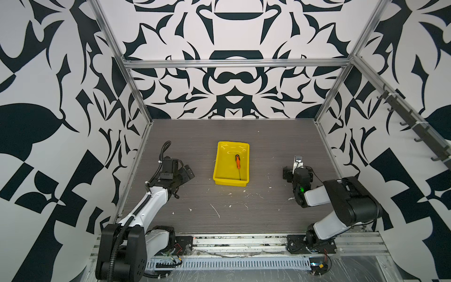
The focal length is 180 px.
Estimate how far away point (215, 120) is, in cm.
126.2
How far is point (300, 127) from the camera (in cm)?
123.2
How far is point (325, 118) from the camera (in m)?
1.238
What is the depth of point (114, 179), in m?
0.902
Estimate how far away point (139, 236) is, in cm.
41.9
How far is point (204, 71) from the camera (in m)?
1.010
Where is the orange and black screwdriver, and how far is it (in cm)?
(237, 158), 100.9 cm
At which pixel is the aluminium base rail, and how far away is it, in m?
(353, 244), 0.766 m
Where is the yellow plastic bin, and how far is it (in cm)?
(226, 173), 98.9 cm
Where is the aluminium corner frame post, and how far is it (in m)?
(137, 94), 1.094 m
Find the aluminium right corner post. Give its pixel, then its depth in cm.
(342, 75), 99.6 cm
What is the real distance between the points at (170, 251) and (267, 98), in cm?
97.3
